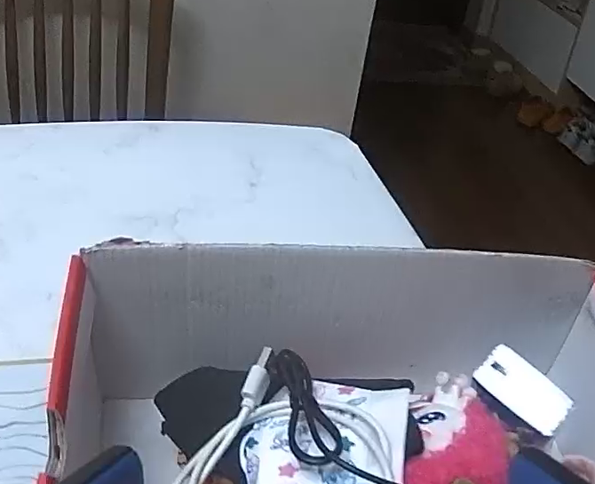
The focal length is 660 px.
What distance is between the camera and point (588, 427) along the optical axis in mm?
335

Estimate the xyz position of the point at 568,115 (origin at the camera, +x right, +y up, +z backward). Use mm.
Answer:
(1052, 515, -2417)

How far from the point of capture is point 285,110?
1424 millimetres

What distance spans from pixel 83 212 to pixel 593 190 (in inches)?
79.67

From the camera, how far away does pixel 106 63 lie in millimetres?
1183

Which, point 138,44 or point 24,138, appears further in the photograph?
point 138,44

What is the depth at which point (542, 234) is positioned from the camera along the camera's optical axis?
188.0cm

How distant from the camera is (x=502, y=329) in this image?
0.359 m

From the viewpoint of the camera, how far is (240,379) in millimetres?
321

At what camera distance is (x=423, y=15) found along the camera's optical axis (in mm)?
2967

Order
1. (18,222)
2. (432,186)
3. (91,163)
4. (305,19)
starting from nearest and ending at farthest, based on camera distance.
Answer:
(18,222) → (91,163) → (305,19) → (432,186)

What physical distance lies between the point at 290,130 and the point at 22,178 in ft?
0.817

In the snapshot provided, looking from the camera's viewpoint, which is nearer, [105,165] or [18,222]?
[18,222]

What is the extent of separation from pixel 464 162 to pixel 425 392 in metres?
1.857

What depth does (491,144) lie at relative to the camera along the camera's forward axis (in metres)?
2.270

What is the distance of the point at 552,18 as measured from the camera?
2474 millimetres

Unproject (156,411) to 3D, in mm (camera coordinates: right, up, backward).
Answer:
(-78, -92, -351)

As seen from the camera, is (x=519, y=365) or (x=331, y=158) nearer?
(x=519, y=365)

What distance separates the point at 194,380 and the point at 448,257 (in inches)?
5.48

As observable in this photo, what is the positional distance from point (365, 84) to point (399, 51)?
0.386 meters

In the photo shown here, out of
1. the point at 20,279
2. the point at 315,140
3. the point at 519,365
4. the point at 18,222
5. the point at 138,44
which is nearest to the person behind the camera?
the point at 519,365

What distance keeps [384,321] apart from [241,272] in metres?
0.082

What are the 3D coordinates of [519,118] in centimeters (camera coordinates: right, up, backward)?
(84.6, 48.8, -243.4)
